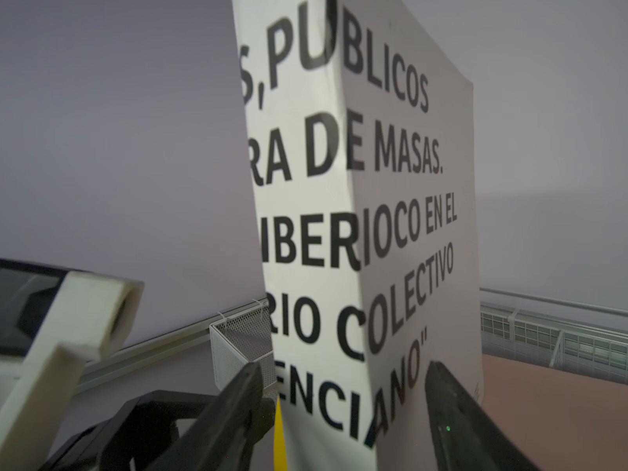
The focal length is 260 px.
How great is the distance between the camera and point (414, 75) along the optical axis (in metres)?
0.103

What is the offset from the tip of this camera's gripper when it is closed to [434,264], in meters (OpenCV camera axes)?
(0.047, -0.035, 0.022)

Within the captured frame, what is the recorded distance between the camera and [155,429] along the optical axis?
0.172 meters

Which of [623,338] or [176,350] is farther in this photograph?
[176,350]

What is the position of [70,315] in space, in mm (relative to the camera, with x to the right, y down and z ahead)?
(-92, 28, 113)

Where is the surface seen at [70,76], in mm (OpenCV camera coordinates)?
(-312, -194, 373)

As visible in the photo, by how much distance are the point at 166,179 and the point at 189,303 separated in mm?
191

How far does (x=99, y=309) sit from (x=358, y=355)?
0.107 m

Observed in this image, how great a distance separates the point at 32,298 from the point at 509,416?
27.2 centimetres

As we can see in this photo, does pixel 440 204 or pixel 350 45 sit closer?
pixel 350 45

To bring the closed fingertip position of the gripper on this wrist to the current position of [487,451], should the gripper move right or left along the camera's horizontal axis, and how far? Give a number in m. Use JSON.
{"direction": "right", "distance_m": 0.029}

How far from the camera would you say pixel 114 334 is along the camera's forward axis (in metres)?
0.126

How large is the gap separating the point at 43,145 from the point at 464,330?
496 millimetres

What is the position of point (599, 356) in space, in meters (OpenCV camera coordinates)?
(0.333, 0.133, 0.276)

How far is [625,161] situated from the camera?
0.251 meters

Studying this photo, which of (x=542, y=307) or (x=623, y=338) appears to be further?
(x=542, y=307)

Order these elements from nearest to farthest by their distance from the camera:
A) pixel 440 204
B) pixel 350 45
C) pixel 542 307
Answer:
pixel 350 45 → pixel 440 204 → pixel 542 307

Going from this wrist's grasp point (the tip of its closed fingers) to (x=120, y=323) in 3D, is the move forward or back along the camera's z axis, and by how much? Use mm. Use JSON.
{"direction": "forward", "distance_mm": 35}

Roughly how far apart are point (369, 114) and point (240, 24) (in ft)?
0.159

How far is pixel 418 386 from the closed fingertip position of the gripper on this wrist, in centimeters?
3.2

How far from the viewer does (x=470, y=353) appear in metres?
0.163

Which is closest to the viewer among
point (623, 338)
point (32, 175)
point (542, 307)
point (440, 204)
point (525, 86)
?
point (440, 204)

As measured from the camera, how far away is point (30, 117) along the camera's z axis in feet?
1.163

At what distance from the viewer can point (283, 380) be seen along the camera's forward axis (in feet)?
0.300

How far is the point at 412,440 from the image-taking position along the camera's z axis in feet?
0.305

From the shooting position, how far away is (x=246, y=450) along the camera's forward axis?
8.7 cm

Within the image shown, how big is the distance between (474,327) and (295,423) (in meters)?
0.140
